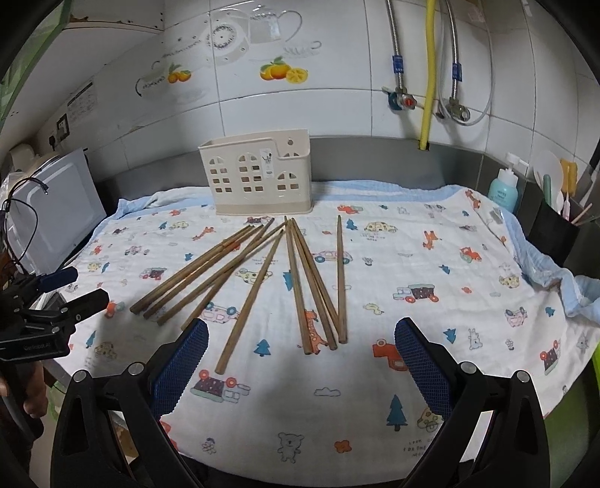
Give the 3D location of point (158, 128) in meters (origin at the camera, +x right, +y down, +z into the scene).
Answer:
(-0.358, -0.321, 0.439)

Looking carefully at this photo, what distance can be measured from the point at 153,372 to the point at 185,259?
30.2 cm

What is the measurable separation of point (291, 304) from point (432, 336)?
15.9cm

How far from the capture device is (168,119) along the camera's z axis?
0.427 metres

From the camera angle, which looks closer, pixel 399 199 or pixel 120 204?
pixel 399 199

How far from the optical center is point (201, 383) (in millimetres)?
182

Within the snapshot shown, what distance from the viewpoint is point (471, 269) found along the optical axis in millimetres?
265

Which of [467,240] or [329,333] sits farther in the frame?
[467,240]

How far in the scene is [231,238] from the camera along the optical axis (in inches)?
14.17

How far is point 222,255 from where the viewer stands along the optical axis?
0.330 m

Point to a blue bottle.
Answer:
[504,189]

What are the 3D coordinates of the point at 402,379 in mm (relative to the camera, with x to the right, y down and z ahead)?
(93, 112, 172)

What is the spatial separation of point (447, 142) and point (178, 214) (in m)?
0.652

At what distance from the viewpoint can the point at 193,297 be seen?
27.2 centimetres

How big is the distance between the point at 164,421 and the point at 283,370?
0.428 ft

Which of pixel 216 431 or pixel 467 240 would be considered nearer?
pixel 216 431

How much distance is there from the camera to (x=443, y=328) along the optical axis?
20.5 cm

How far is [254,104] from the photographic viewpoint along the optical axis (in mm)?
416

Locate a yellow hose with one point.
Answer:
(431, 75)
